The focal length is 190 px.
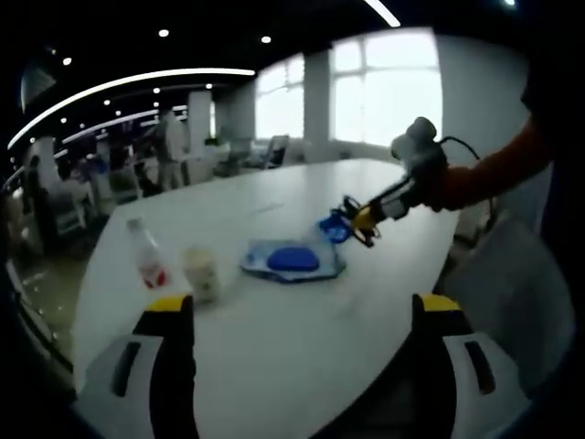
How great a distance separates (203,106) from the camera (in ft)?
14.65

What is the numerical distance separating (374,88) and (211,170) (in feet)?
9.37

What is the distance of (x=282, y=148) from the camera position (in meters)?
2.61

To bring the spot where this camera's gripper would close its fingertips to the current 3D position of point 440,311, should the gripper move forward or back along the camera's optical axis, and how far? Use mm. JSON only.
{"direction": "back", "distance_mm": 53}

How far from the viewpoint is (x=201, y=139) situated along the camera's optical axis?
15.371 ft

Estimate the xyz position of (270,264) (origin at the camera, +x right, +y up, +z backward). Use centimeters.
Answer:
(-6.0, -9.8, -37.8)

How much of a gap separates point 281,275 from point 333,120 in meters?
3.01

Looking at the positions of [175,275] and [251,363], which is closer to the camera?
[251,363]

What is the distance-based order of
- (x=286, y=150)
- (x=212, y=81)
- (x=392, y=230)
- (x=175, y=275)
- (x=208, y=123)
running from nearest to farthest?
(x=175, y=275)
(x=392, y=230)
(x=286, y=150)
(x=212, y=81)
(x=208, y=123)

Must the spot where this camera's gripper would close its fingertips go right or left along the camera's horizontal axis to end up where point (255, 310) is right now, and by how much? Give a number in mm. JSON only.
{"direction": "left", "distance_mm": 70}

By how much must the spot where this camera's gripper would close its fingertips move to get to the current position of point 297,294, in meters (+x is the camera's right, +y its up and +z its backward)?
(-0.002, -0.086, -0.197)

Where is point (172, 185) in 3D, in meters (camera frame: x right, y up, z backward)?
(-1.819, 0.436, -2.304)

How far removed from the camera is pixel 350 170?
1395 millimetres

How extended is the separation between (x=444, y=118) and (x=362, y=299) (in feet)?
7.92

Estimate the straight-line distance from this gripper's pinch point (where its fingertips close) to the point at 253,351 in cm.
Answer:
17.1

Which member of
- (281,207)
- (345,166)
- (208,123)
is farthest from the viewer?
(208,123)

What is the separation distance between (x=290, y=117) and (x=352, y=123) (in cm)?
143.5

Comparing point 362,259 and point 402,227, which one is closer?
point 362,259

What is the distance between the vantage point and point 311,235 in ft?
1.69

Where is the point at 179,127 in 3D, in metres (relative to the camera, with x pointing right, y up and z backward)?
(-1.693, 1.239, -2.134)

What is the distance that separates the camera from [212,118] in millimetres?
5109

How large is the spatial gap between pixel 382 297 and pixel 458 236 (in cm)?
229.9

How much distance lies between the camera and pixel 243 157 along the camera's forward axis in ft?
9.36

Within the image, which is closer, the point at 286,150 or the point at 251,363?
the point at 251,363

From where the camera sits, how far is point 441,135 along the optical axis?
67.24 inches

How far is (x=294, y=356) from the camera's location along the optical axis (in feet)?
0.69

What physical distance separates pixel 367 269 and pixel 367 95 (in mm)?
2730
